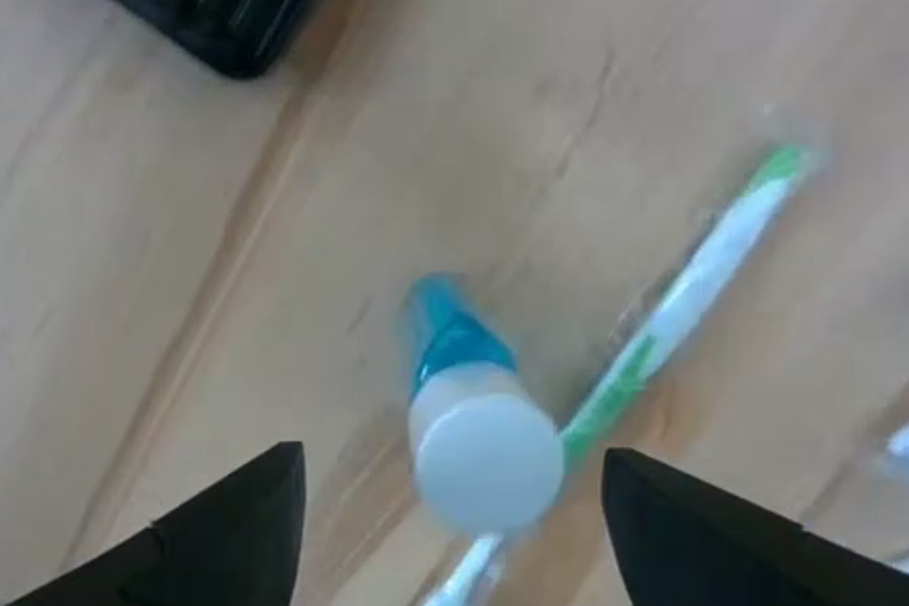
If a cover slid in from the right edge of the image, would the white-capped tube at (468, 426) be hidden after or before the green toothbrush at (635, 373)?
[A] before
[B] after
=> B
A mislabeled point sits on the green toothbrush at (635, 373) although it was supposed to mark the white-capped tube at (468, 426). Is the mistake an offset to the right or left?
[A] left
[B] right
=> B
